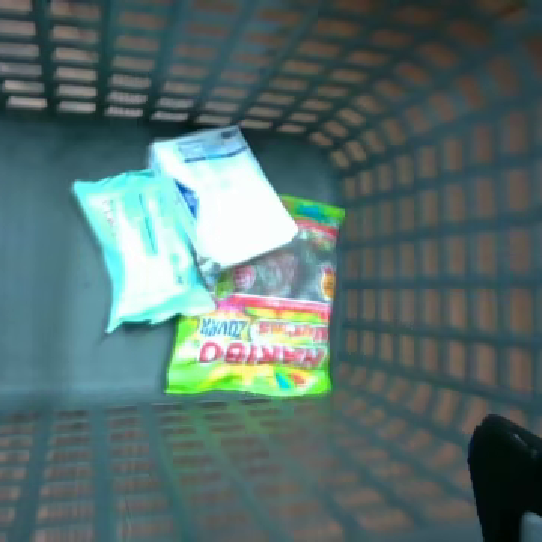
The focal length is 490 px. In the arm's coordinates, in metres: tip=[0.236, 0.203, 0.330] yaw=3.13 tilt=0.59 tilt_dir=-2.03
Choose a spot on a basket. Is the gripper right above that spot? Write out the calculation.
Basket: pixel (450, 115)
Going straight down, the gripper lands at: (112, 338)
Gap right in the image: about 0.203 m
Gap up in the image: about 0.154 m
Image right, in the arm's axes = (cos(yaw), sin(yaw)) = (cos(3.13), sin(3.13)) = (-1.000, 0.012)
Image up, in the arm's axes = (-sin(yaw), cos(yaw)) = (-0.012, -1.000)
Move = gap right * image right + gap up * image up = 0.203 * (-1.000, 0.012) + 0.154 * (-0.012, -1.000) = (-0.205, -0.152) m
New position = tip + move = (0.236, 0.203) + (-0.205, -0.152) = (0.031, 0.051) m
Distance to move = sqrt((-0.205)^2 + (-0.152)^2) = 0.255 m
Lined up (within 0.02 m)? 0.255 >= 0.02, so no
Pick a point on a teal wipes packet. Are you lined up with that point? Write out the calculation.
Teal wipes packet: pixel (128, 204)
Going straight down, the gripper lands at: (112, 338)
Gap right in the image: about 0.008 m
Gap up in the image: about 0.106 m
Image right, in the arm's axes = (cos(yaw), sin(yaw)) = (cos(3.13), sin(3.13)) = (-1.000, 0.012)
Image up, in the arm's axes = (-sin(yaw), cos(yaw)) = (-0.012, -1.000)
Move = gap right * image right + gap up * image up = 0.008 * (-1.000, 0.012) + 0.106 * (-0.012, -1.000) = (-0.009, -0.106) m
New position = tip + move = (0.236, 0.203) + (-0.009, -0.106) = (0.227, 0.097) m
Distance to move = sqrt((-0.009)^2 + (-0.106)^2) = 0.106 m
Lined up (within 0.02 m)? 0.106 >= 0.02, so no
